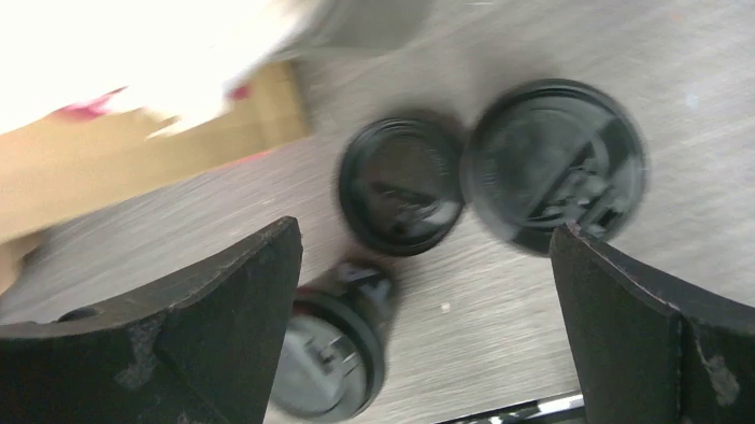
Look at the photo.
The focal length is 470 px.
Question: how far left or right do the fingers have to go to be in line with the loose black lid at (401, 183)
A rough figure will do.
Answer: Left: 19 millimetres

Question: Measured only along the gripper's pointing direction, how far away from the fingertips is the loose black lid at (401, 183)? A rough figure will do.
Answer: 117 millimetres

